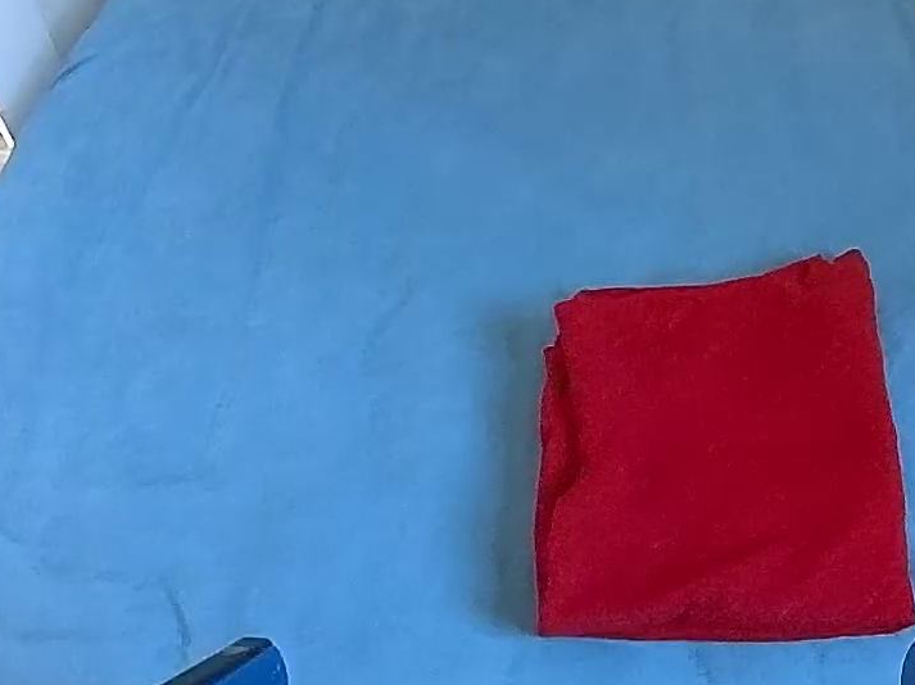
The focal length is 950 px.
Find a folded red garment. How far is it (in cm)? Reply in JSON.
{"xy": [721, 457], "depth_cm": 59.6}
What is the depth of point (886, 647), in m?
0.52
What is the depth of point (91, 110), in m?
0.85
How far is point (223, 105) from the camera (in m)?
0.84
